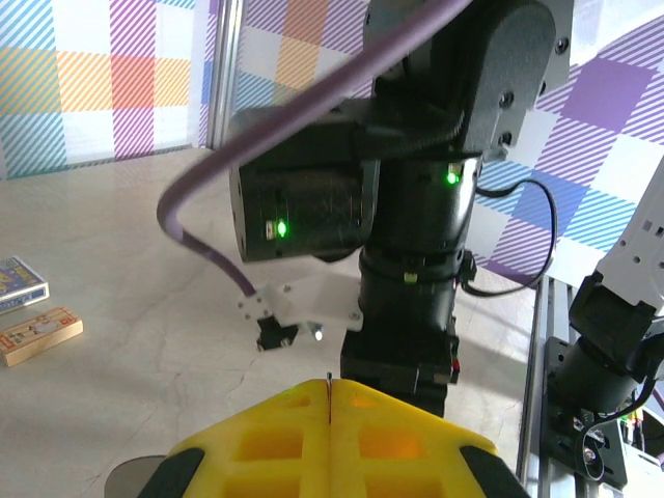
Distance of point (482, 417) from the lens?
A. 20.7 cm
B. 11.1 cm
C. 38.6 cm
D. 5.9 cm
C. 38.6 cm
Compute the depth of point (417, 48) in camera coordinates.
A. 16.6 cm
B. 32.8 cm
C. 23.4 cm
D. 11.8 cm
A. 16.6 cm
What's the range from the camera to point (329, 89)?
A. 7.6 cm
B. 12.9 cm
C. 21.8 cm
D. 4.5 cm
B. 12.9 cm
